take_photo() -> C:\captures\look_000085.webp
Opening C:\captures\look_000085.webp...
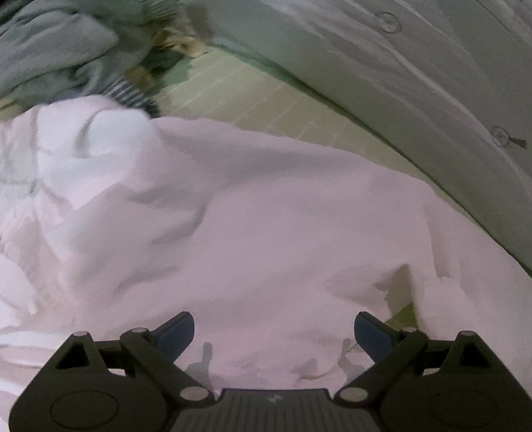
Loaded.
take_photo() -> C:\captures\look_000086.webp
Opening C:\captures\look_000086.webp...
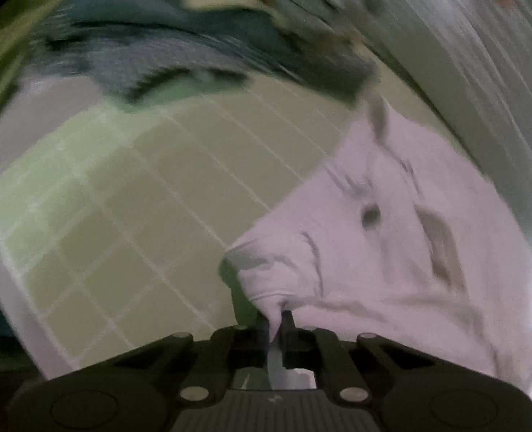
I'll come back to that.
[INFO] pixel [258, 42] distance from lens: 27 centimeters.
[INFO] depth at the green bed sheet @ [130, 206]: 17 centimeters.
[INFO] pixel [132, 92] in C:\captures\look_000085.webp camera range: 26 centimeters.
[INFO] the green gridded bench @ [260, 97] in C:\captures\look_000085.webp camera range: 36 centimeters.
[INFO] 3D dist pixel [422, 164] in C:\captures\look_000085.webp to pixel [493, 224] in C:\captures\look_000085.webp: 16 centimeters.
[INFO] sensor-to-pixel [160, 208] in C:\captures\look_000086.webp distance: 18 centimeters.
